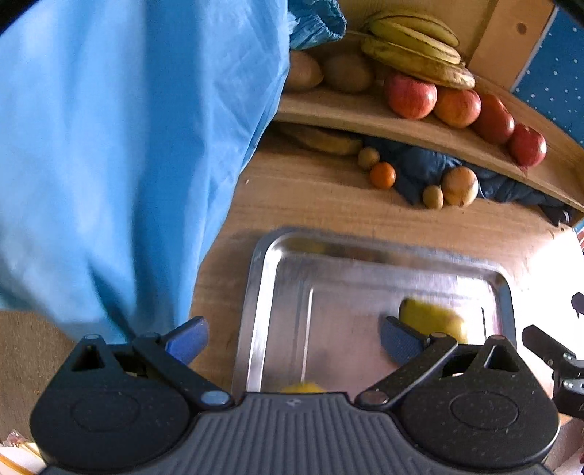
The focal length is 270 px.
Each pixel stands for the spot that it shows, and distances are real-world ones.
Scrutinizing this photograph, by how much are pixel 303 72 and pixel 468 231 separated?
0.870 ft

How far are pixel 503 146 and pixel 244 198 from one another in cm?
36.6

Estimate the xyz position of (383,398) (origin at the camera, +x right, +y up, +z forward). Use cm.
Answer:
(2.2, -3.6, 5.9)

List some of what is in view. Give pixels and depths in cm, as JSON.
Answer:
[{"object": "blue plastic sheet", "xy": [128, 146], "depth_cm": 12.6}, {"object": "pale striped melon", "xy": [460, 186], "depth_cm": 26.7}, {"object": "steel tray", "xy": [285, 292], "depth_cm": 22.2}]

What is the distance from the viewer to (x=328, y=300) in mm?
225

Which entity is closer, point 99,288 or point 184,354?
point 184,354

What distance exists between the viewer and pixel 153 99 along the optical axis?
11.7 cm

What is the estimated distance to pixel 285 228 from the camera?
23.3cm

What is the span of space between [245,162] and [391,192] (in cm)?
16.6

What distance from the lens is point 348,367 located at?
7.95 inches

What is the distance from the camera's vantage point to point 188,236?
0.16m

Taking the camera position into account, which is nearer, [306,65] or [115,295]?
[115,295]

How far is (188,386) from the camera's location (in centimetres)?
6.2

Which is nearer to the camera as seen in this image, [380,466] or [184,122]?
[380,466]

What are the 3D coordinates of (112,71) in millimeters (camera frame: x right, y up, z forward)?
(-87, 88, 84)

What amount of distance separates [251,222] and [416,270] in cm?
16.7

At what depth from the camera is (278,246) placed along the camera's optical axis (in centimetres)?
23.0

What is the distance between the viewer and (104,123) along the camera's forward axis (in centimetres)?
9.8
